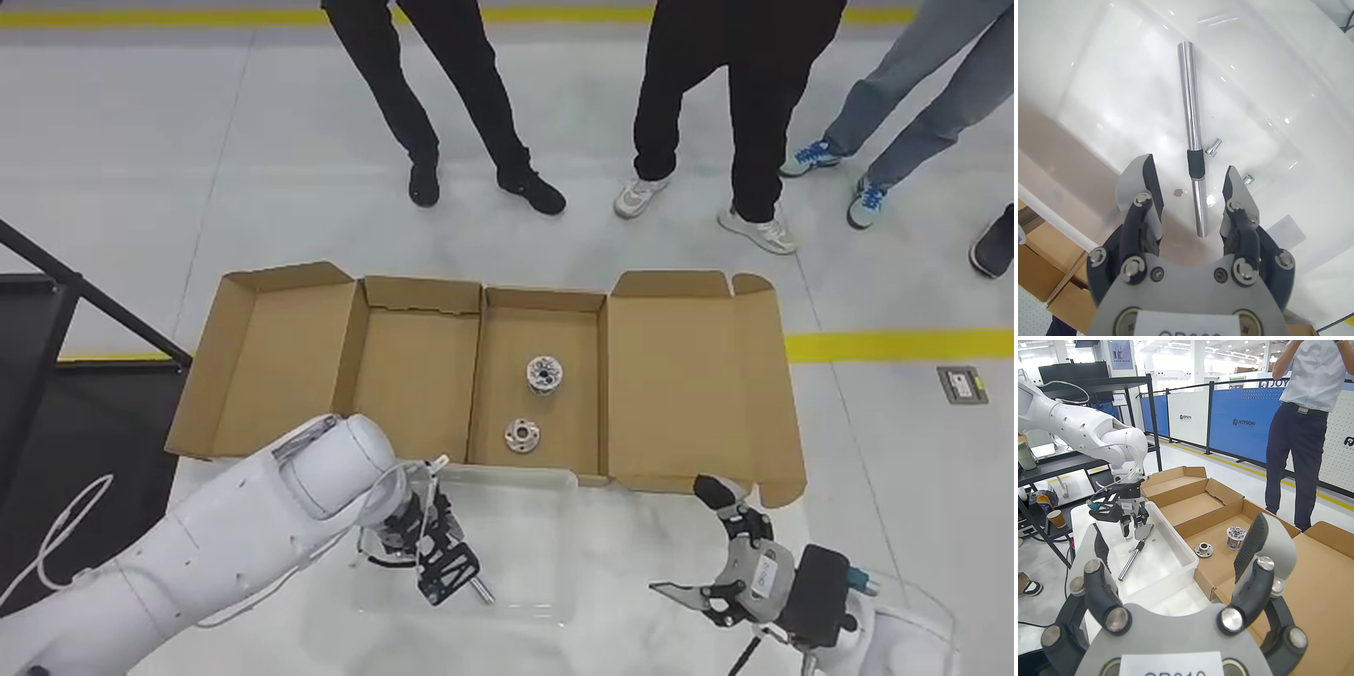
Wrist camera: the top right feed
Is pixel [1055, 136] or pixel [1105, 278] the nearer one? Return JSON.
Answer:
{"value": "pixel [1105, 278]"}
From the camera's viewpoint, is the polished steel rod @ [1191, 126] closer in than pixel [1122, 194]? Return JSON.
Answer:
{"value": false}
how far away is the polished steel rod @ [1191, 126] from pixel [1031, 66]
Use millimeters. Return JSON.
Answer:
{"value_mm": 211}
